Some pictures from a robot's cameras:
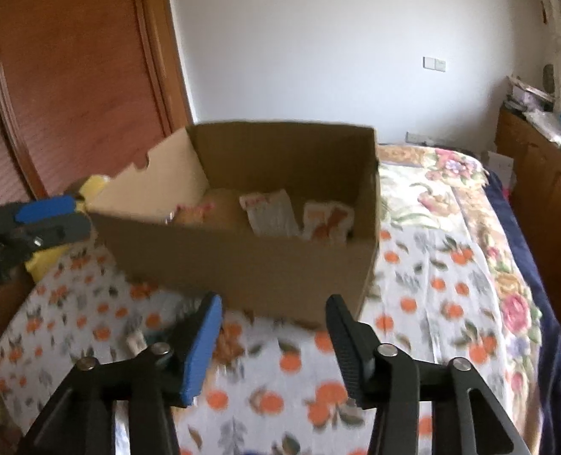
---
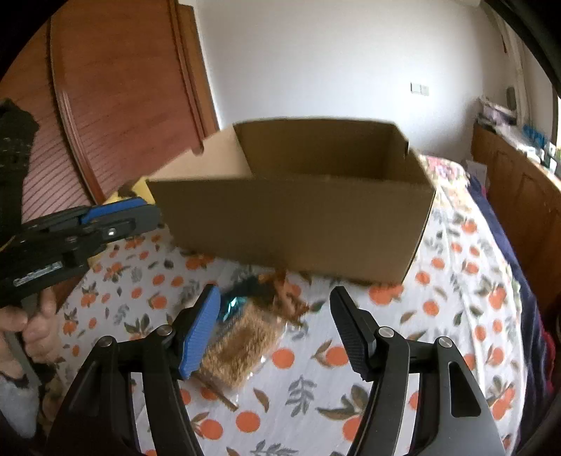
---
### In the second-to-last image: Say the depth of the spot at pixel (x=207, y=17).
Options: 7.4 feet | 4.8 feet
4.8 feet

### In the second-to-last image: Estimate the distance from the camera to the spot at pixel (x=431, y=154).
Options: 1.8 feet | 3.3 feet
3.3 feet

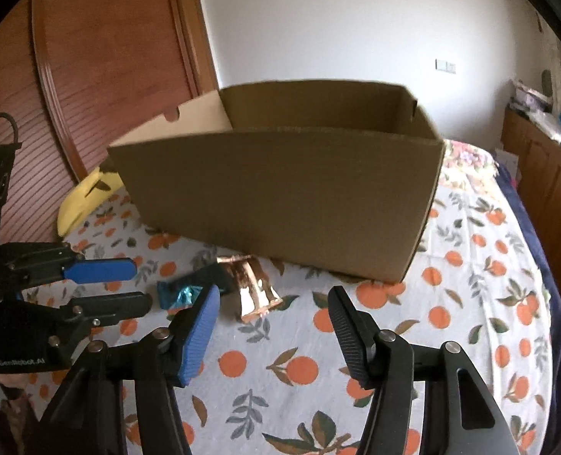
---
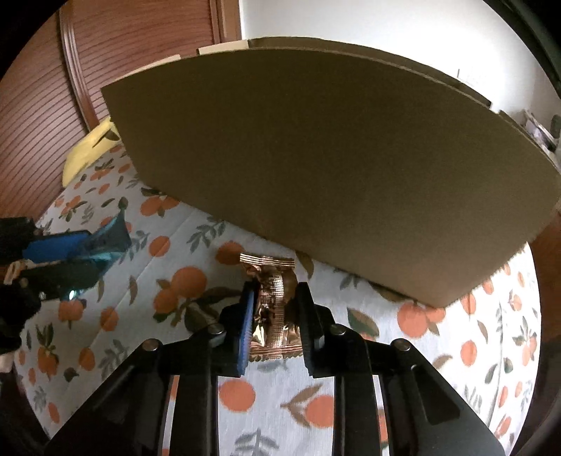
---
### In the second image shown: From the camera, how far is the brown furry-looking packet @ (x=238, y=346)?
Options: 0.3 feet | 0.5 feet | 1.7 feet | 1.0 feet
0.5 feet

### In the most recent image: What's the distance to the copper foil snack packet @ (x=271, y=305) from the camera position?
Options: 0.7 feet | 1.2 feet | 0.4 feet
0.4 feet

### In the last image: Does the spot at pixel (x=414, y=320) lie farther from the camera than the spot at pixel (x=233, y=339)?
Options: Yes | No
Yes

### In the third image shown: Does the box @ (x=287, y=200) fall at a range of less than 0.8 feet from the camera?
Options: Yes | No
Yes

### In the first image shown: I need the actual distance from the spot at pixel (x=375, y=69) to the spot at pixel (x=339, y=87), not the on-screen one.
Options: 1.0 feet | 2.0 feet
1.0 feet

